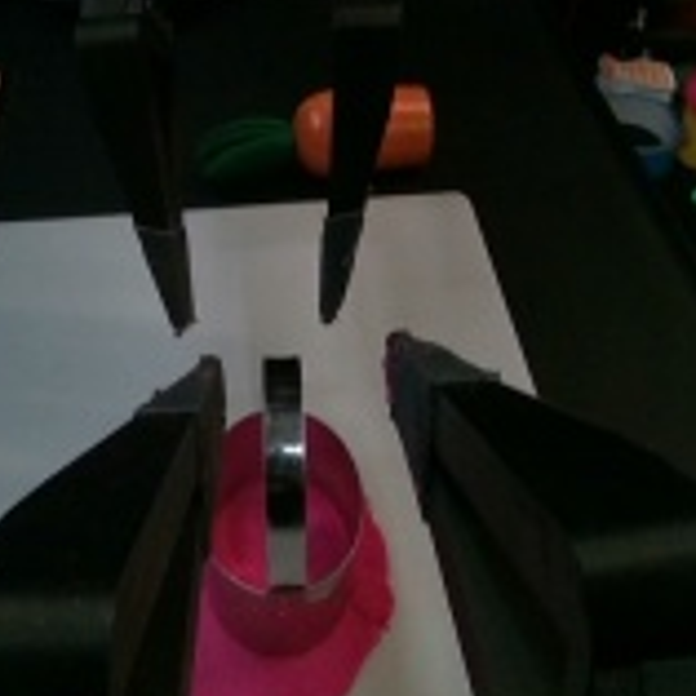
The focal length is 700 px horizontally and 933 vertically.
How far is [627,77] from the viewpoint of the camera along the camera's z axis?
708 millimetres

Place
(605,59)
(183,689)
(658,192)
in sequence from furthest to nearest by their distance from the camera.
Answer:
(605,59) → (658,192) → (183,689)

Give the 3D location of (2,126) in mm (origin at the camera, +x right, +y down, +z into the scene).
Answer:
(-210, -100, 398)

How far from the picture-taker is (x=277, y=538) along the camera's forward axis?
19.5cm

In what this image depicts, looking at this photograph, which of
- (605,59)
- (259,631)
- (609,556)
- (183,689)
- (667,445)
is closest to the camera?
(609,556)

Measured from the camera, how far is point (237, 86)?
0.43 m

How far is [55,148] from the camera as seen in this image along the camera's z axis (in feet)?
1.28

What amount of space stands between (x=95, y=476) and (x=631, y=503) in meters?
0.07

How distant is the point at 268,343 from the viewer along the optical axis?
31.6 cm

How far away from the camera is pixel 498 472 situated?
0.309 ft

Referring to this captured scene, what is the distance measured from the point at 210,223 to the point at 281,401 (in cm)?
17.9

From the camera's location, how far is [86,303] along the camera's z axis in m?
0.32

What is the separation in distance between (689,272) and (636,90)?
397mm

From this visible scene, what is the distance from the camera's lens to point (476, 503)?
0.345 ft

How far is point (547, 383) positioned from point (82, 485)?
256mm

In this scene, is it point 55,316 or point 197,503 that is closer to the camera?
point 197,503

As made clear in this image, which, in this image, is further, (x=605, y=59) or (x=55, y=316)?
(x=605, y=59)

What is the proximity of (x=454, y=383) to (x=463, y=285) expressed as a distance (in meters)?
0.23

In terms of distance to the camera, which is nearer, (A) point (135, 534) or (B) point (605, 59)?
(A) point (135, 534)

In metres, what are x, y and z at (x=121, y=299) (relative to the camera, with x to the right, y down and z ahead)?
(-0.108, -0.018, 0.326)

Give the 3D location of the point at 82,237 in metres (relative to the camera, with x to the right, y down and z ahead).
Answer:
(-0.138, -0.043, 0.347)

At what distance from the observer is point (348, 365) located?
31.2cm

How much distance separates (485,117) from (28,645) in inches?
15.65
